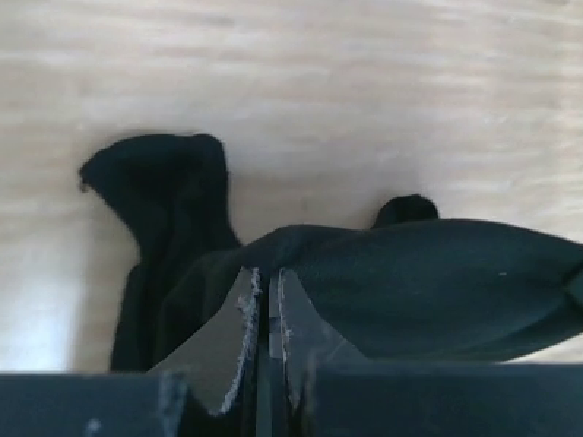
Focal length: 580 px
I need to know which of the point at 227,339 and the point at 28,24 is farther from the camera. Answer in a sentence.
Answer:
Of the point at 227,339 and the point at 28,24, the more distant from the viewpoint is the point at 28,24.
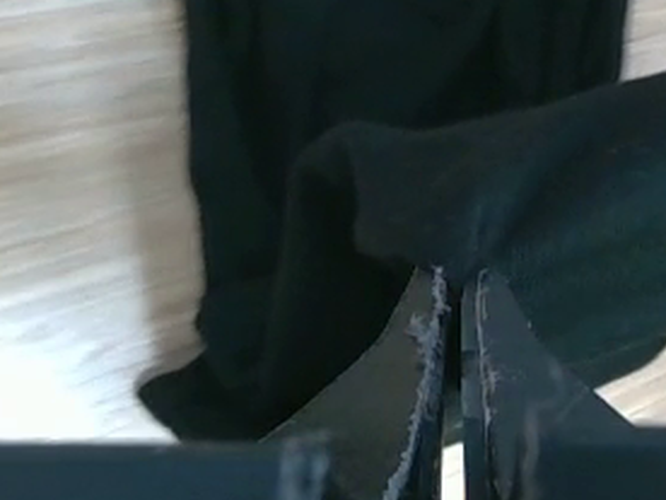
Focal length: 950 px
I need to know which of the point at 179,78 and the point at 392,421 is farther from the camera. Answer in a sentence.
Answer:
Of the point at 179,78 and the point at 392,421, the more distant from the viewpoint is the point at 179,78.
